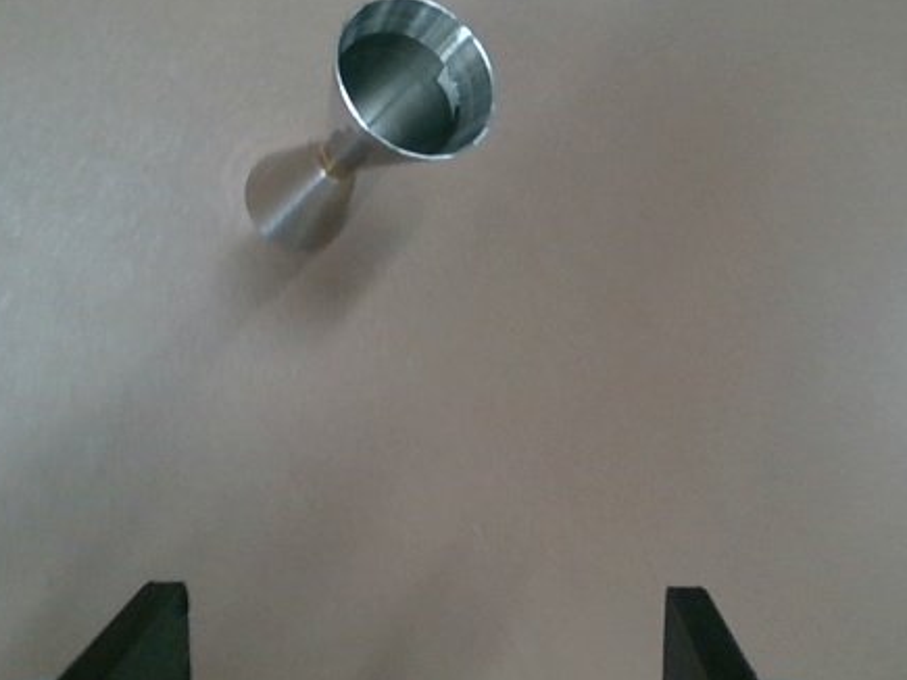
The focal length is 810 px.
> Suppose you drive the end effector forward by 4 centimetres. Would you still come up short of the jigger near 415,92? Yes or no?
yes
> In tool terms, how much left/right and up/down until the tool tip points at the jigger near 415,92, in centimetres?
left 0.9 centimetres, up 11.4 centimetres
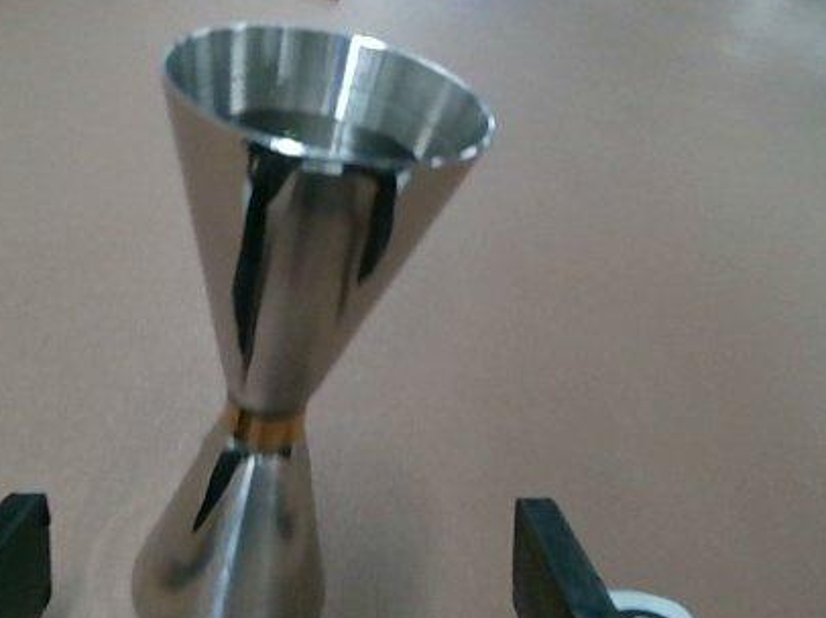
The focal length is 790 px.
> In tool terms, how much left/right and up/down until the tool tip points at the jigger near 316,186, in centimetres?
right 0.8 centimetres, up 7.2 centimetres
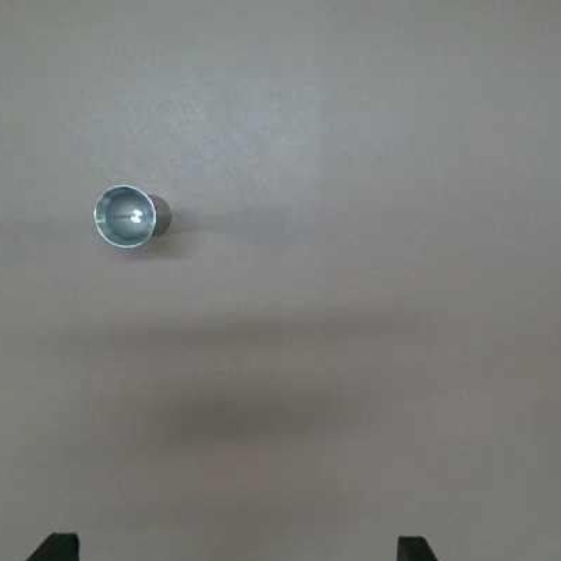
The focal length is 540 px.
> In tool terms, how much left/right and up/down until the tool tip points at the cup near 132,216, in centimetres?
left 10.6 centimetres, up 13.8 centimetres
